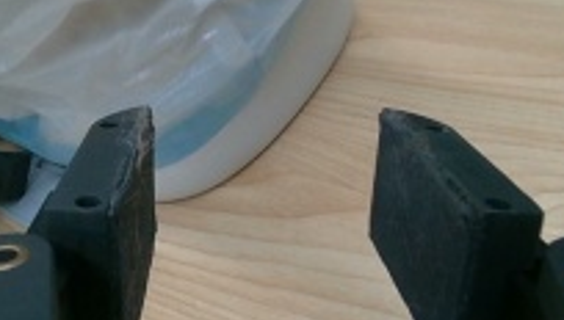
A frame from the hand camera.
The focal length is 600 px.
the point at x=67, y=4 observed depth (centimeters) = 17
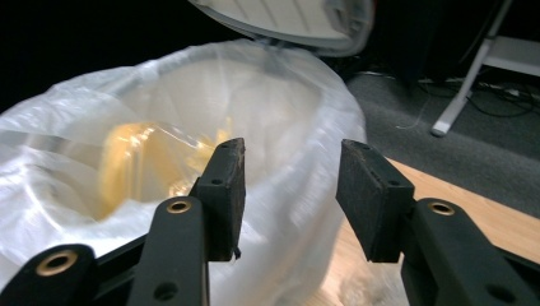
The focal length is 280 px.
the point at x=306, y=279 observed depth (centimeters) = 21
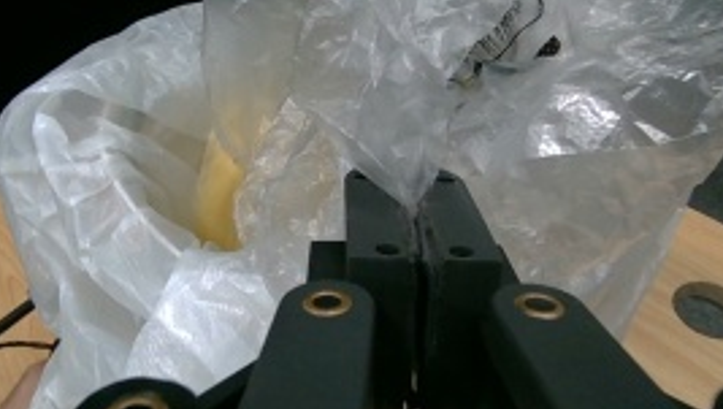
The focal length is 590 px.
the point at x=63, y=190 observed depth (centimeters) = 19
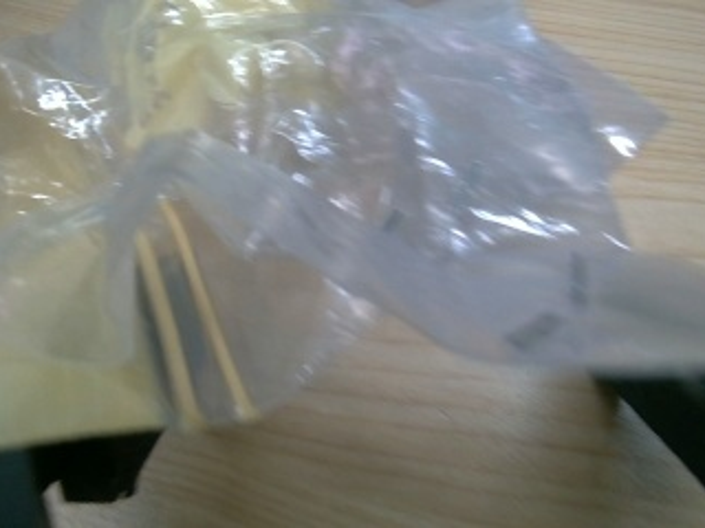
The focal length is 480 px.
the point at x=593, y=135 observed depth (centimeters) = 11
